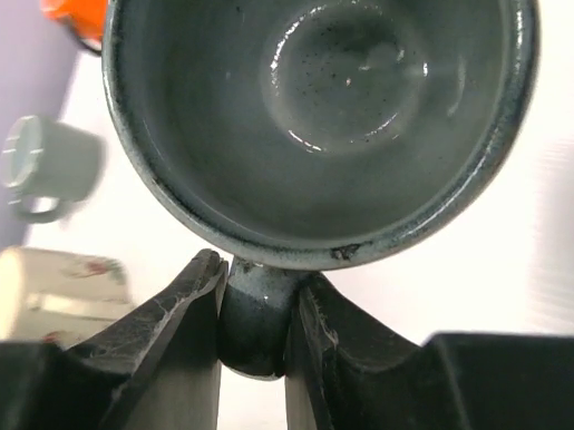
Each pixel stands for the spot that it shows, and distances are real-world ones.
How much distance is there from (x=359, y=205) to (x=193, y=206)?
0.036 meters

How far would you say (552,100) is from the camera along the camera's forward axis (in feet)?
0.892

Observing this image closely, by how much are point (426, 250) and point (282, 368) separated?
205 mm

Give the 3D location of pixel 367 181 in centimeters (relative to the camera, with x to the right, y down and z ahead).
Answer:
(1.8, -0.8, 11.0)

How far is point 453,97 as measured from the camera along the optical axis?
0.332ft

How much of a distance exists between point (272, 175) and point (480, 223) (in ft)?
0.679

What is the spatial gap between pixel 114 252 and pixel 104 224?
47 mm

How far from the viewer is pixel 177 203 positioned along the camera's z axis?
0.322 feet

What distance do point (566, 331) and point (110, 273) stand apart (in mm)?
414

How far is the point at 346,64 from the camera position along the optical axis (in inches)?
4.64

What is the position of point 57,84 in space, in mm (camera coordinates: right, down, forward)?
(-367, -210, 743)

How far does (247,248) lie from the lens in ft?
0.310

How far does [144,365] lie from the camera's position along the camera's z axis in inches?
2.43

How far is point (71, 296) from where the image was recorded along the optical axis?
444 mm

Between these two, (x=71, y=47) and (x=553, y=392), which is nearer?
(x=553, y=392)

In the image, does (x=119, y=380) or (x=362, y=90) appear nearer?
(x=119, y=380)

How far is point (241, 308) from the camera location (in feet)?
0.377

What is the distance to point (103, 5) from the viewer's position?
59.2cm

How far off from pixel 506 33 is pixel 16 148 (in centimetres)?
61.8

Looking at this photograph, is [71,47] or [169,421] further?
[71,47]

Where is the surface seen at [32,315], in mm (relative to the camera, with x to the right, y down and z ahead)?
(-232, 92, 427)

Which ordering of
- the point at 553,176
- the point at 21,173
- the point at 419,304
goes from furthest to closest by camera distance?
1. the point at 21,173
2. the point at 419,304
3. the point at 553,176

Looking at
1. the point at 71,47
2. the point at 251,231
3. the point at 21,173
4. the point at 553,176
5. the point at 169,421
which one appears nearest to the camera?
the point at 169,421
